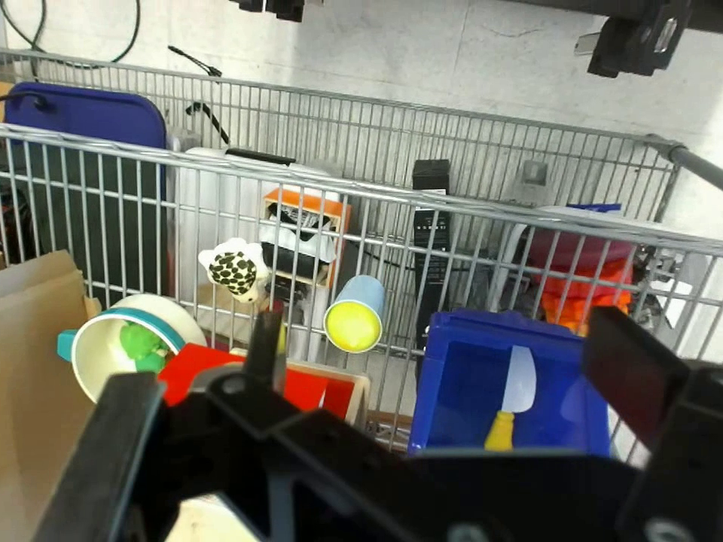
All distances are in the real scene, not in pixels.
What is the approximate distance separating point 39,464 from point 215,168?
366 millimetres

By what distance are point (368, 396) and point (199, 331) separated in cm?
18.0

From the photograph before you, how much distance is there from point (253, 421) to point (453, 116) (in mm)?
1050

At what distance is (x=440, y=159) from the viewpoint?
110.6cm

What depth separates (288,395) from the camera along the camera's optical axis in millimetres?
506

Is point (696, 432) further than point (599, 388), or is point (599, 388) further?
point (599, 388)

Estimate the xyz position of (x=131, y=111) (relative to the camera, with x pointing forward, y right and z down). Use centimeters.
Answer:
(88.8, -37.7, -26.1)

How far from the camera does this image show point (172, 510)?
0.110 meters

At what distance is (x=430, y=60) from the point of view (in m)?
1.087

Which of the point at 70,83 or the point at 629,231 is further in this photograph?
the point at 70,83

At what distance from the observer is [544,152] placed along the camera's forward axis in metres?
1.032

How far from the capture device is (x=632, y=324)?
0.145 metres

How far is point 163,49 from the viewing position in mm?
1166

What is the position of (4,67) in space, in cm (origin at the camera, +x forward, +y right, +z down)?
(116.9, -77.7, -44.4)

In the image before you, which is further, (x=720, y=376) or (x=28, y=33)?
(x=28, y=33)

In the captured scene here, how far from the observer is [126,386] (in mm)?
109

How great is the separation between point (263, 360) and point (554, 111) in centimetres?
108.6

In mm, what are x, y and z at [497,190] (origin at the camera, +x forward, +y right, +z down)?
(1110, 268, -159)

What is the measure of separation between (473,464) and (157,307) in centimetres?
48.1

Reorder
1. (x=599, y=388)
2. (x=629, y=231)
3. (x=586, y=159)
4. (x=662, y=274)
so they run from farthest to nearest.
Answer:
(x=586, y=159) → (x=662, y=274) → (x=629, y=231) → (x=599, y=388)

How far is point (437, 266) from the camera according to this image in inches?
39.43

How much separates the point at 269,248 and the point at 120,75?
2.043 ft

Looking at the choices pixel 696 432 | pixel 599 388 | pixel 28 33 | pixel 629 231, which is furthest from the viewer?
pixel 28 33
